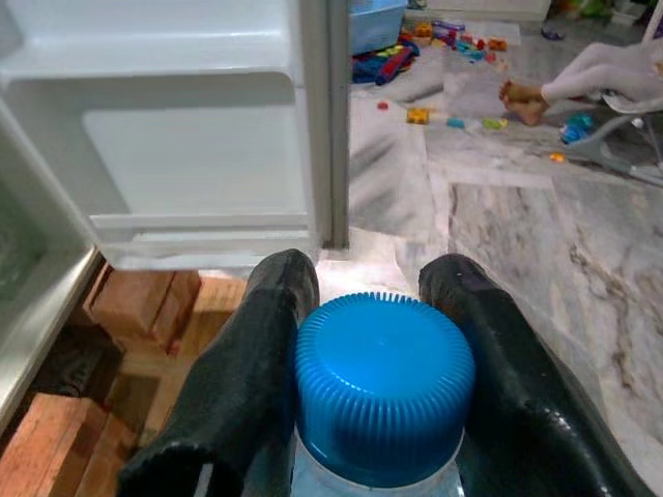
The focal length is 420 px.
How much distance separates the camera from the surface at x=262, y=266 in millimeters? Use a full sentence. By my estimate, the surface at x=262, y=266 is 89 millimeters from the camera.
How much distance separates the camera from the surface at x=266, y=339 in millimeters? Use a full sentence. By my estimate, the surface at x=266, y=339 is 64 millimeters from the camera.
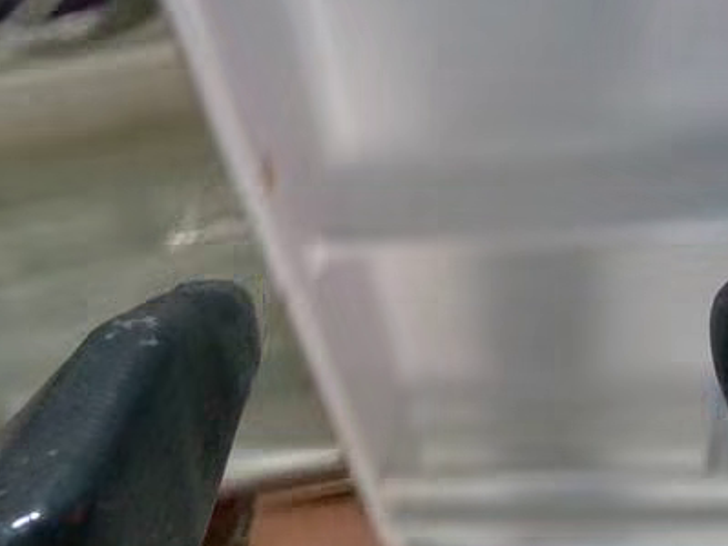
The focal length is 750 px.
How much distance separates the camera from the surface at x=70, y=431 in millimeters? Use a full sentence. By my estimate, the surface at x=70, y=431 is 65 millimeters from the camera.
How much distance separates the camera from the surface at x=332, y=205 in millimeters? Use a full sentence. By my estimate, the surface at x=332, y=205 is 397 millimeters from the camera.
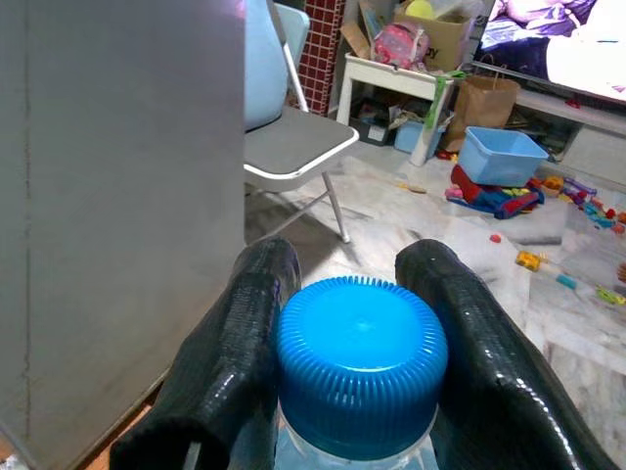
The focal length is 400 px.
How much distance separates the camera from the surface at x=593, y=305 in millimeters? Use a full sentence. By my estimate, the surface at x=593, y=305 is 1309 millimeters from the camera.
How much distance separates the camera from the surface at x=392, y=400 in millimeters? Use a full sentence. By my estimate, the surface at x=392, y=400 is 59 millimeters from the camera.
